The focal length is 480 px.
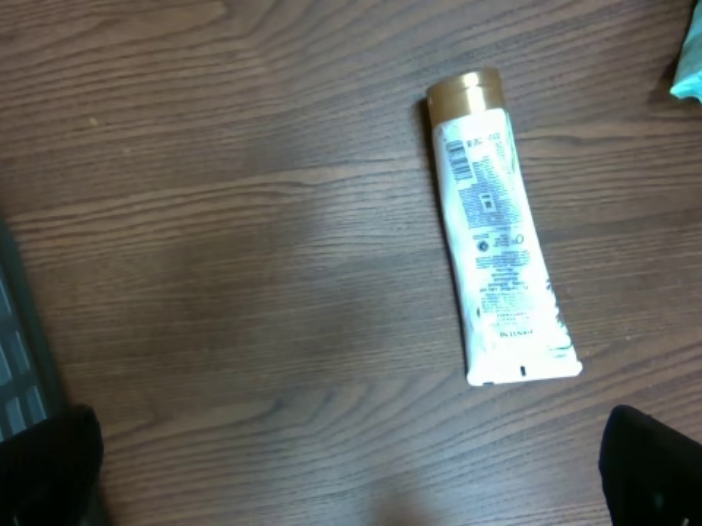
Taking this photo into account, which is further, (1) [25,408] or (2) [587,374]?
(2) [587,374]

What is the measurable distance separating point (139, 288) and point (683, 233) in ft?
1.313

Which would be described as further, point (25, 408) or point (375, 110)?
point (375, 110)

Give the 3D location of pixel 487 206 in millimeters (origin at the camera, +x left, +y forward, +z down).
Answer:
(-87, 304, -36)

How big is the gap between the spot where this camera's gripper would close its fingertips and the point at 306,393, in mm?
264

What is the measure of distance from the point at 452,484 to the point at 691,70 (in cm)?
33.8

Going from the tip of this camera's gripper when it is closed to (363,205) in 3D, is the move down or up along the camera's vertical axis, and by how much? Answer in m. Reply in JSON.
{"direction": "up", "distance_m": 0.075}

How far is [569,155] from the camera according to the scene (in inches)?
13.55

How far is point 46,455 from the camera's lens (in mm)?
77

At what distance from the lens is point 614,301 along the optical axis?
354 mm

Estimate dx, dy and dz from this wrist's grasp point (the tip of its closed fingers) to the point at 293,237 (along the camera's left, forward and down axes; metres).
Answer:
(0.039, 0.245, -0.052)

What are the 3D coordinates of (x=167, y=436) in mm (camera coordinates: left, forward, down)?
(136, 348, 128)

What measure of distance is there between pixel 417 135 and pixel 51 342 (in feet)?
0.994

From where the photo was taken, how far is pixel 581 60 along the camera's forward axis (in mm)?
339

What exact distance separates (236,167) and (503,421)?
0.892 feet

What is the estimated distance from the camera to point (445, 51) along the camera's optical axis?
1.098 ft

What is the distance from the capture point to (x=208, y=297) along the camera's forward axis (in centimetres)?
34.1

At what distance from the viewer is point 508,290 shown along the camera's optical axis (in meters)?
0.315

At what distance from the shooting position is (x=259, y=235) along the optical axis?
0.339 meters

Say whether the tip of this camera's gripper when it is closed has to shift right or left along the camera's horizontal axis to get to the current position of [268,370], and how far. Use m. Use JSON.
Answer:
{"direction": "left", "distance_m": 0.058}

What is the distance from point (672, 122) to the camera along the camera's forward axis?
346 mm

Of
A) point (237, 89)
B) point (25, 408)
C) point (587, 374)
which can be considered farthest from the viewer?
point (587, 374)

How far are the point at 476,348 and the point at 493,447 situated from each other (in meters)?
0.085

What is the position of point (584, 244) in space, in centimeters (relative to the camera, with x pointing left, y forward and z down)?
(-17.1, 35.0, -1.3)

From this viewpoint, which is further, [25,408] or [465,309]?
[465,309]

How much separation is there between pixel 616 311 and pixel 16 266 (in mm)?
433

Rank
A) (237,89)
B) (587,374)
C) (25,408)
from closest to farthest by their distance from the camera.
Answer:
(25,408), (237,89), (587,374)
